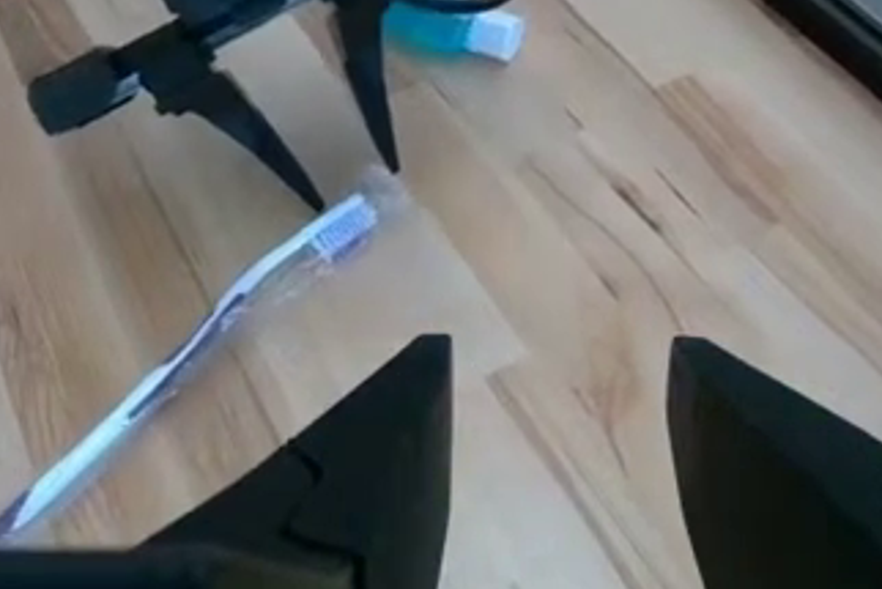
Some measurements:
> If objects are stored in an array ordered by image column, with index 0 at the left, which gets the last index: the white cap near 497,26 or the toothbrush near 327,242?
The white cap
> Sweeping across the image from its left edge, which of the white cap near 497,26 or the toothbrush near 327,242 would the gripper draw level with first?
The toothbrush
